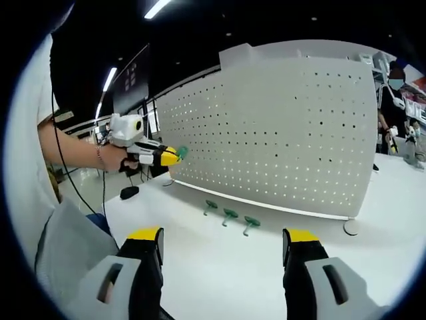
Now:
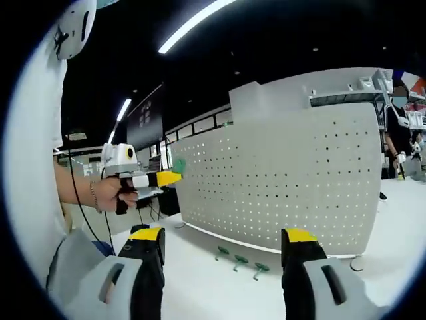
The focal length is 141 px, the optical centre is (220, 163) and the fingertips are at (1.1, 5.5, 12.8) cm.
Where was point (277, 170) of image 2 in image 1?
[267, 128]
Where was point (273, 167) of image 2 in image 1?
[263, 123]
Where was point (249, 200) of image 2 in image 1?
[238, 158]
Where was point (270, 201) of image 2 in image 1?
[259, 160]
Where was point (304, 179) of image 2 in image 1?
[295, 138]
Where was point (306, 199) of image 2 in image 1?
[297, 159]
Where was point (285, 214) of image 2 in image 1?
[274, 174]
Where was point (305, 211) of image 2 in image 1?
[296, 171]
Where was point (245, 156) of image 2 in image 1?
[233, 113]
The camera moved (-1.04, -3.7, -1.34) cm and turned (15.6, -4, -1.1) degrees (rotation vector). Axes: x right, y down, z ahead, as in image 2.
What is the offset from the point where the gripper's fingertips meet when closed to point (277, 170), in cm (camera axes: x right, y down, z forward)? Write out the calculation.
In image 1: (267, 128)
Lens distortion: too large to triangulate
Depth ≈ 31.7 cm
Right of the camera ≈ 13.5 cm
Down from the camera ≈ 1.5 cm
From the fingertips = (right, down, depth) - fingertips = (13.5, 1.5, 31.7) - (1.1, 5.5, 12.8) = (12.4, -4.0, 18.9) cm
Between the fingers? no
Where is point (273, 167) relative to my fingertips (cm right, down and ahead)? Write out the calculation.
In image 1: (263, 123)
Lens distortion: too large to triangulate
Depth ≈ 32.1 cm
Right of the camera ≈ 12.7 cm
Down from the camera ≈ 0.7 cm
From the fingertips = (right, down, depth) - fingertips = (12.7, 0.7, 32.1) - (1.1, 5.5, 12.8) = (11.6, -4.8, 19.3) cm
Between the fingers? no
